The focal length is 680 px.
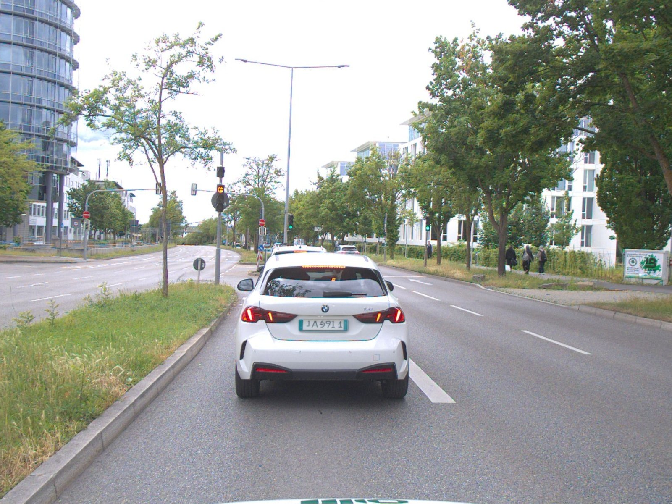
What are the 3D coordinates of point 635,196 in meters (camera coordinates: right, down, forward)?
(14.26, -2.52, 32.63)

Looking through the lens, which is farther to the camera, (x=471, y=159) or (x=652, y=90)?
(x=471, y=159)

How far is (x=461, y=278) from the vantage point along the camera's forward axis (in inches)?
1248

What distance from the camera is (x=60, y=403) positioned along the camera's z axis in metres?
5.45

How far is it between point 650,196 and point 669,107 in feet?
52.0

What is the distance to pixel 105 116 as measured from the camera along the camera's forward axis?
1555 centimetres

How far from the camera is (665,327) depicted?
14024 mm

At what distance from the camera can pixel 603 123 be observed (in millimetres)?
17930

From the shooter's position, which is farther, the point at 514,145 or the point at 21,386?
the point at 514,145

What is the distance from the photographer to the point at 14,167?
50008mm

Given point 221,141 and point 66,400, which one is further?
point 221,141

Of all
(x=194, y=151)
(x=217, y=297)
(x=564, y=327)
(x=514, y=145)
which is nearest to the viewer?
(x=564, y=327)

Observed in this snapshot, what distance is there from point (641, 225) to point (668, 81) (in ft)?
54.7

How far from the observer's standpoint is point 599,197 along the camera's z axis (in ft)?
110

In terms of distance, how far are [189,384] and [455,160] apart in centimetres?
2791

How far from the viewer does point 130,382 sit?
7.00 meters

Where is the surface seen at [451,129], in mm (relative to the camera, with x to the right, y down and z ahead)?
(5714, -5821, 33812)

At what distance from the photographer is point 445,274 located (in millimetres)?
35494

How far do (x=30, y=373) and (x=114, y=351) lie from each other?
1.58 m

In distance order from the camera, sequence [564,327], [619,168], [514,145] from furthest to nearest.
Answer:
1. [619,168]
2. [514,145]
3. [564,327]

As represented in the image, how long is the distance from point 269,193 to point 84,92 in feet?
166

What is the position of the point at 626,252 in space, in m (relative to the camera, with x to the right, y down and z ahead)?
(13.09, 0.01, 30.90)

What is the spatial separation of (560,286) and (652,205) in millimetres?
7500
